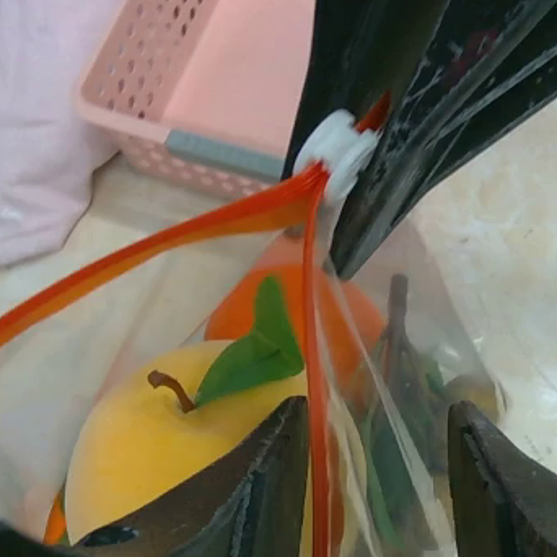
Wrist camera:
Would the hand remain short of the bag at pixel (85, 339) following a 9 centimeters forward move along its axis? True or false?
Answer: True
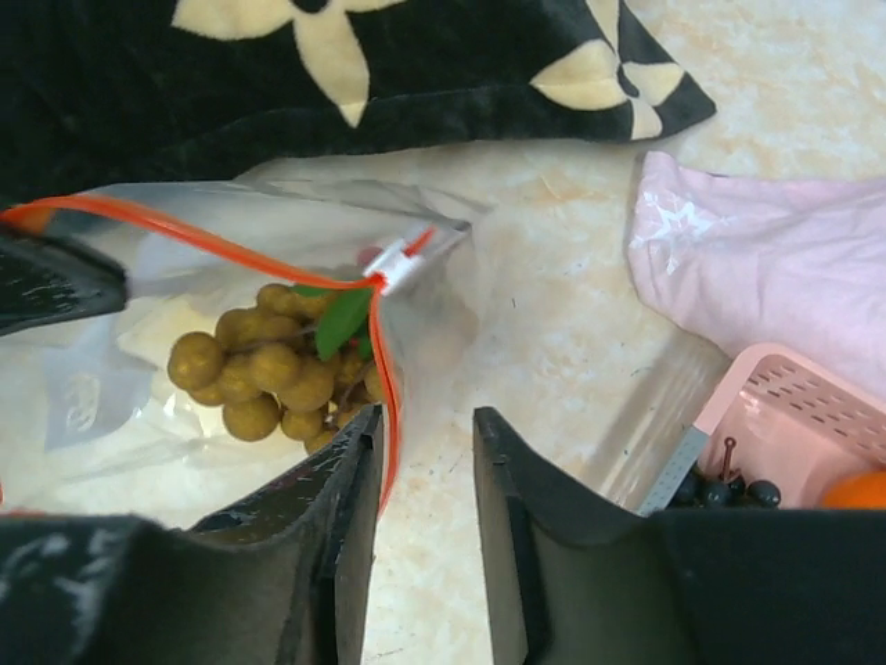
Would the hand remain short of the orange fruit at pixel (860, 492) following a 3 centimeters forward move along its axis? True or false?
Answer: True
